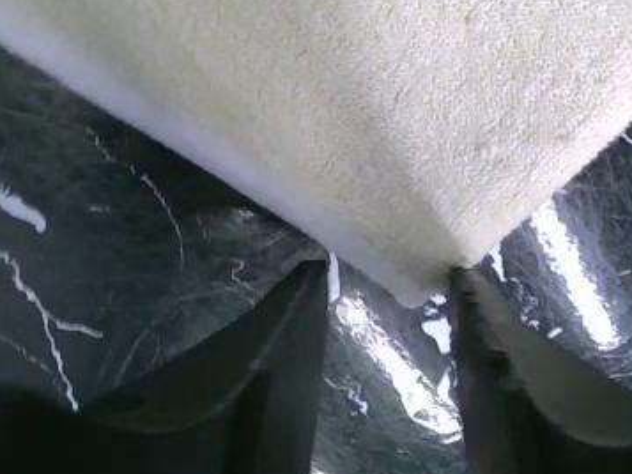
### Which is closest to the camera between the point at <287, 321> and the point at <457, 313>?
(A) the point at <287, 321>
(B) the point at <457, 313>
A

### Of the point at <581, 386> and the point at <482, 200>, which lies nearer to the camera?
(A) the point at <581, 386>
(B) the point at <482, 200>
A

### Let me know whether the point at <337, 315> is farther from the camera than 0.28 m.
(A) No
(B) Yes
A

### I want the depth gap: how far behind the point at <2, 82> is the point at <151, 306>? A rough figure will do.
0.04 m.

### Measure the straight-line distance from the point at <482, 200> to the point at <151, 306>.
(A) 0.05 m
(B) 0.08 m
B

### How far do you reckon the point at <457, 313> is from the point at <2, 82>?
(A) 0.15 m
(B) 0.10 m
B

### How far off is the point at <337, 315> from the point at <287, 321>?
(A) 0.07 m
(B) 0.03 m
A

